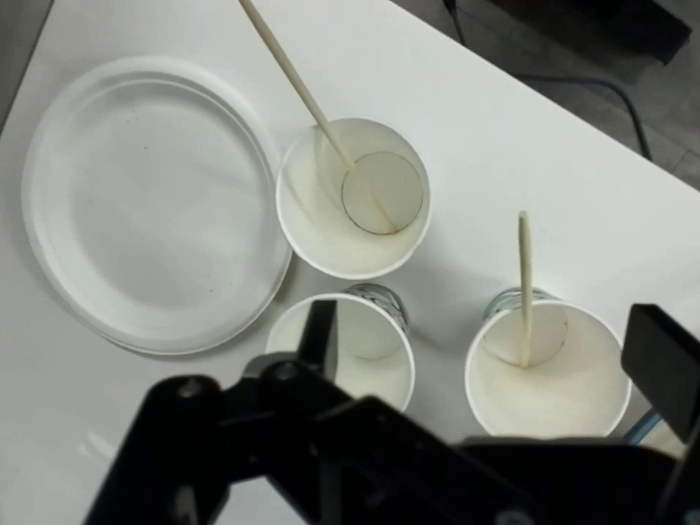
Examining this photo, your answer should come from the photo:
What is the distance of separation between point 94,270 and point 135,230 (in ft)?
0.171

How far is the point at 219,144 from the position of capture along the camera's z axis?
416 millimetres

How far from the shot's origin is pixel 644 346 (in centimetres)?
14.2

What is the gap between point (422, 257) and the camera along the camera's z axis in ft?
1.315

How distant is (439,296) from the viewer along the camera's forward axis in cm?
40.3

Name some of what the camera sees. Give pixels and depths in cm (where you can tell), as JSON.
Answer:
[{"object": "longer straw", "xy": [292, 69]}, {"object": "pale straw", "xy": [524, 276]}, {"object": "white plate", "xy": [156, 211], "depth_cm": 43.7}]

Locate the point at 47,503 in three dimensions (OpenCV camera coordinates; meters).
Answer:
(-0.279, 0.223, 0.511)

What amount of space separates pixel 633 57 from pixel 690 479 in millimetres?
1254

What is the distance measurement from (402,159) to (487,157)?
6.1cm

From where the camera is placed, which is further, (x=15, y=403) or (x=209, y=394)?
(x=15, y=403)

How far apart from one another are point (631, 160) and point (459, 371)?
0.644 feet

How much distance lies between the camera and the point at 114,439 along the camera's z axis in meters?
0.483

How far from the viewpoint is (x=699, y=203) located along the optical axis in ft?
1.165

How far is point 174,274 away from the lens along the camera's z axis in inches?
17.34

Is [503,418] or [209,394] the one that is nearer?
[209,394]

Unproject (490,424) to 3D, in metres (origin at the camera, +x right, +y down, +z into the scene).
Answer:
(0.079, 0.091, 0.295)

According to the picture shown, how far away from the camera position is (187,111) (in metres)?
0.417

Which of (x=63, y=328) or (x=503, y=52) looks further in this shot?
(x=503, y=52)
